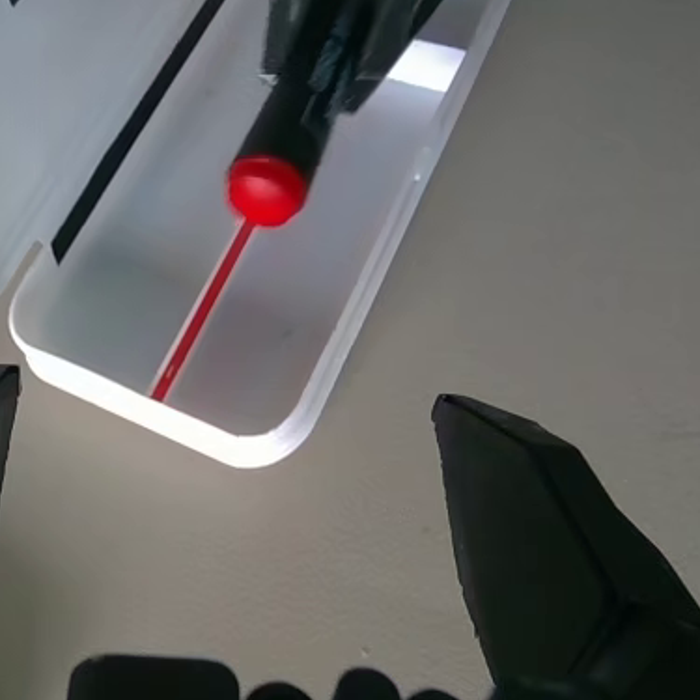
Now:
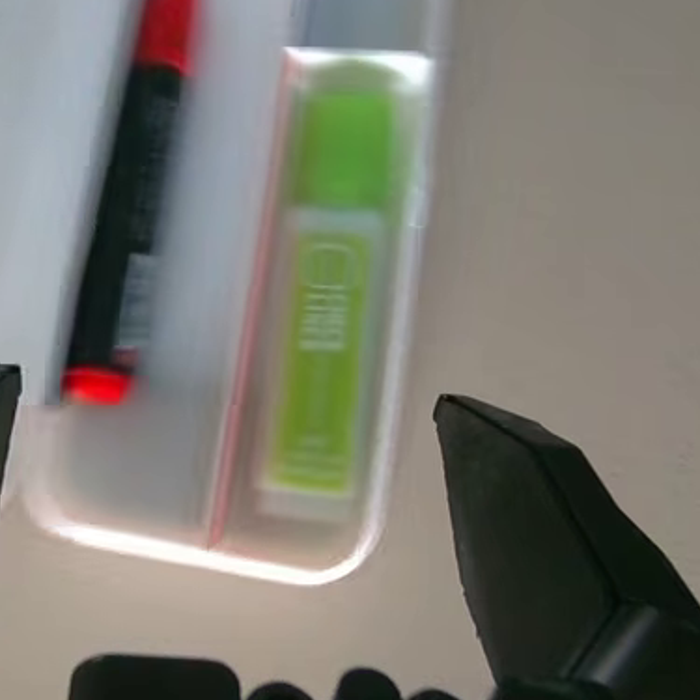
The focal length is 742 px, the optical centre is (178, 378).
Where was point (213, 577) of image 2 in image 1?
[146, 439]
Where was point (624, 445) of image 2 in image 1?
[550, 410]
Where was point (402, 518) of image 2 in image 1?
[330, 427]
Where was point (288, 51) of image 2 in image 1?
hidden
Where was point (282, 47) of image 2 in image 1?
hidden
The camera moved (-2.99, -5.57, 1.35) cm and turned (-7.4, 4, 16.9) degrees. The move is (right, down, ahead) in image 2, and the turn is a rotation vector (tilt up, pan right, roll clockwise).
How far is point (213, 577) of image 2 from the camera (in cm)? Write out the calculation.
In image 1: (146, 439)
Lens distortion: small
With the camera's turn undone = (146, 439) rotated by (7.4, -4, -16.9) degrees = (100, 359)
Shift in y = 359 - 577 = -218 px
Pixels from centre = 359 - 378 = -19 px
Depth = (focal length * move down - pixels from centre * move ahead) / shift = (742 * (-5.57) - (-19) * 1.35) / (-218) = (-4132.94 - (-25.65)) / (-218) = -4107.29 / (-218) = 18.8 cm
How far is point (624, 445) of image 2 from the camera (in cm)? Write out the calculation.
In image 1: (550, 410)
Lens distortion: small
With the camera's turn undone = (550, 410) rotated by (7.4, -4, -16.9) degrees = (471, 216)
Shift in y = 216 - 445 = -229 px
Pixels from centre = 216 - 378 = -162 px
Depth = (focal length * move down - pixels from centre * move ahead) / shift = (742 * (-5.57) - (-162) * 1.35) / (-229) = (-4132.94 - (-218.7)) / (-229) = -3914.24 / (-229) = 17.1 cm
